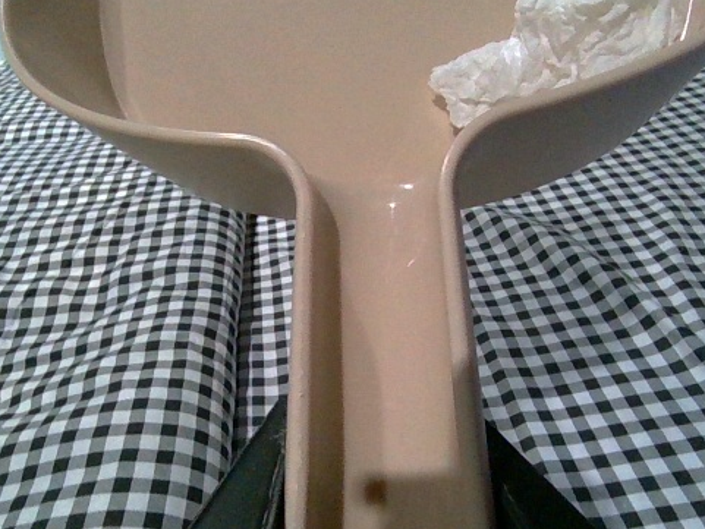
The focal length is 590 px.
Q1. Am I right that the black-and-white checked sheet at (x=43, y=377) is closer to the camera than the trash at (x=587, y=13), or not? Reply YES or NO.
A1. NO

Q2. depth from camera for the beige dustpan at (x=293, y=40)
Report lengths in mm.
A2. 193 mm

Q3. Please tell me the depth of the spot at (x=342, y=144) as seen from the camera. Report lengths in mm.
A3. 175 mm

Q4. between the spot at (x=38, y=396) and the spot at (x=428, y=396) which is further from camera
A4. The spot at (x=38, y=396)

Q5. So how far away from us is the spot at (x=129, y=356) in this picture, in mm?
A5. 411 mm

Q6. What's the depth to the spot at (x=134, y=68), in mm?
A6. 194 mm

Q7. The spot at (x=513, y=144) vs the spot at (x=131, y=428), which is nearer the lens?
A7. The spot at (x=513, y=144)

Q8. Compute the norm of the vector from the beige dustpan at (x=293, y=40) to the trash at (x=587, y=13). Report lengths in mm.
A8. 87 mm

